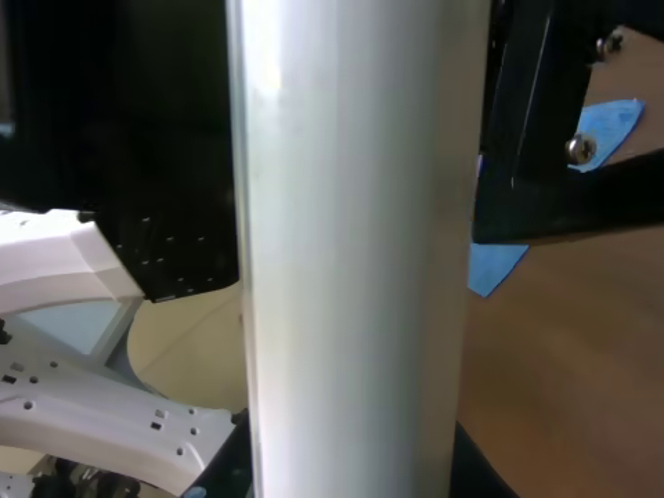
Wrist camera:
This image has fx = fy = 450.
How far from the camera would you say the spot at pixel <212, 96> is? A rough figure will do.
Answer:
12 cm
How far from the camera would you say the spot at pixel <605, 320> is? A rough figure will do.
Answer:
40 cm
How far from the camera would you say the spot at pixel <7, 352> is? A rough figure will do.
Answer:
33 cm
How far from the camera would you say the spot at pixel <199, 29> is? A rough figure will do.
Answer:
11 cm
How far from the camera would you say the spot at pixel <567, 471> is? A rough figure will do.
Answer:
35 cm
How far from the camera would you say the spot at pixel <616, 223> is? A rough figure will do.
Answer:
8 cm
